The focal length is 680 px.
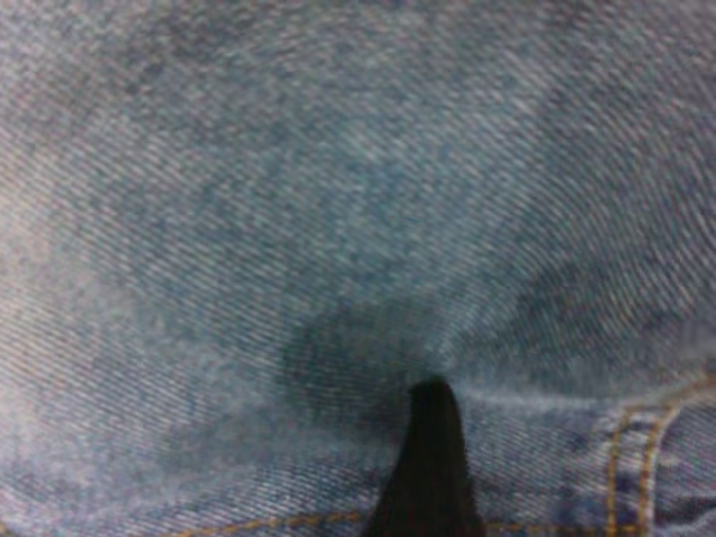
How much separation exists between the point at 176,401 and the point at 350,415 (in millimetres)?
30

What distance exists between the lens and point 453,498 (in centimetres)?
8.8

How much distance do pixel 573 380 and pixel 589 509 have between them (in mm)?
22

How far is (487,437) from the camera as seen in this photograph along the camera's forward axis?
0.404 feet

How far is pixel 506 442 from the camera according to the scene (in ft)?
0.402

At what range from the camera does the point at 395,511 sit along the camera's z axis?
86mm

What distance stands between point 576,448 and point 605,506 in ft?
0.038

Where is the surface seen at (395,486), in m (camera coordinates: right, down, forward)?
(0.004, 0.028, 0.092)

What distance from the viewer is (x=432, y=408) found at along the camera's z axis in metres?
0.113

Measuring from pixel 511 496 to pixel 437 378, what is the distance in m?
0.025

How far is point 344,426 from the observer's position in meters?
0.122

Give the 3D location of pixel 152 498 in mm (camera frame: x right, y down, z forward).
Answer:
(-38, 40, 124)

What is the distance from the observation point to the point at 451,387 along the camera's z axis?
122mm

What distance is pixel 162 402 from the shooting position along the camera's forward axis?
116 mm

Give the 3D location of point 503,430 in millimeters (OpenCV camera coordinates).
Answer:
(25, 28, 123)

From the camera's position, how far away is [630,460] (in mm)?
120

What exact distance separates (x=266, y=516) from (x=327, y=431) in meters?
0.018

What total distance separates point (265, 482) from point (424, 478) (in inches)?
1.59
